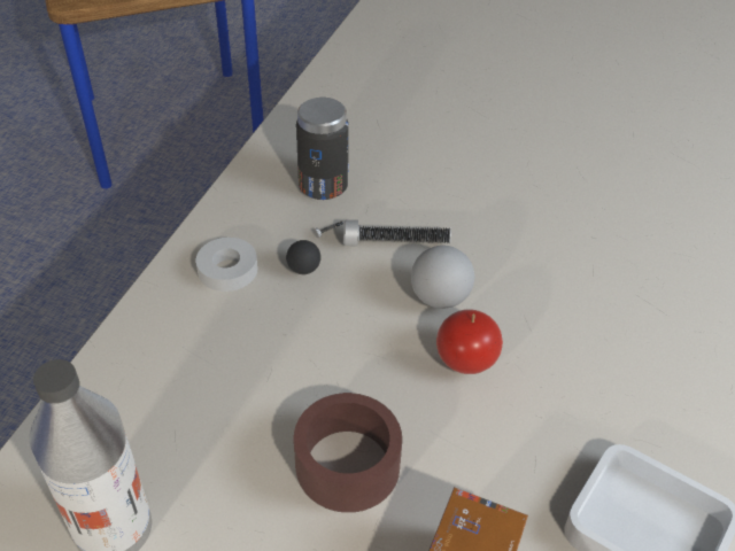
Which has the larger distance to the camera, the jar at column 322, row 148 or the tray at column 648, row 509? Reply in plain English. the jar
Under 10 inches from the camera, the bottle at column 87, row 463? no
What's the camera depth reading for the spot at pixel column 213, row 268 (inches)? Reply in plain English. About 38.2 inches.
